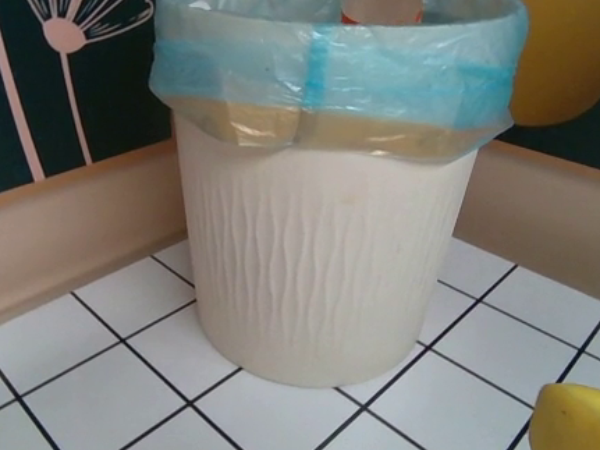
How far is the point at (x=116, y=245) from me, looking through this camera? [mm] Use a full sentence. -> From the lens, the point at (x=116, y=245) is about 625 millimetres away.
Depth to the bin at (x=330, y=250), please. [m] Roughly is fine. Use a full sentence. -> The bin at (x=330, y=250) sits 0.39 metres from the camera.
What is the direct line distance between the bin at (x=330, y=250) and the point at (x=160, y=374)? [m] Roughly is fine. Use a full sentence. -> From the bin at (x=330, y=250) to the point at (x=160, y=374) it is 0.20 metres.
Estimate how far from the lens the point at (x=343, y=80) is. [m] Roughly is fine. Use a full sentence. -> The range from the camera to the point at (x=343, y=80) is 0.31 metres.
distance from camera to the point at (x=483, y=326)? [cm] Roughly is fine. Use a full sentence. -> The point at (x=483, y=326) is at a depth of 55 centimetres.
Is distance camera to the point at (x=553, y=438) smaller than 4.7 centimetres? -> no
